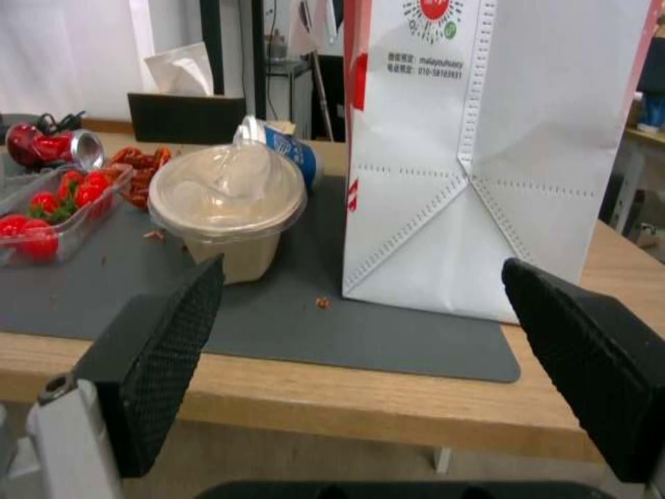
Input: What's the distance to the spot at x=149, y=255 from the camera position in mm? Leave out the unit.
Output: 371
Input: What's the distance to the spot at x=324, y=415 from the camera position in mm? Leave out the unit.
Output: 226
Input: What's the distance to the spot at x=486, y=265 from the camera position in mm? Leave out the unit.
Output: 285
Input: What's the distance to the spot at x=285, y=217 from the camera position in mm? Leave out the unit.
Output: 305
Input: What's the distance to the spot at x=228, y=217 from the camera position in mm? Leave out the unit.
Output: 283
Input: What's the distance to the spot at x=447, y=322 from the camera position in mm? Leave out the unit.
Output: 296
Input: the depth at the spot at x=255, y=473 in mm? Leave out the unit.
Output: 1033
